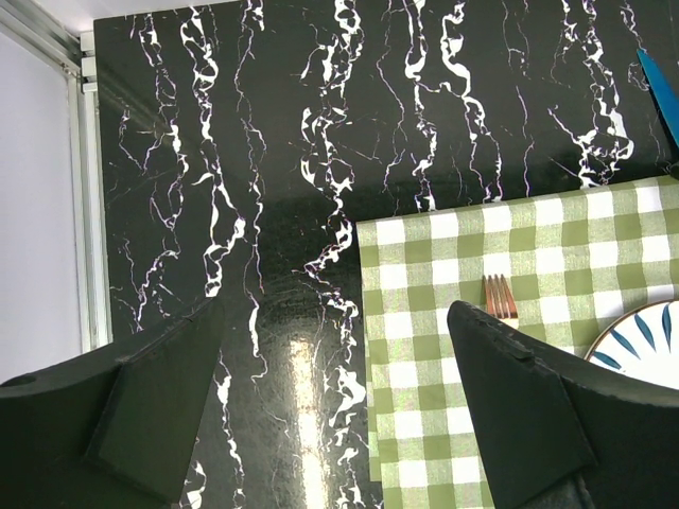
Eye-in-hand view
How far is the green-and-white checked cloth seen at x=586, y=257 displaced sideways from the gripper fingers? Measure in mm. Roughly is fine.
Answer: 235 millimeters to the right
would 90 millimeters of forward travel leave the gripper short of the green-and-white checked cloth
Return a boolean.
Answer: true
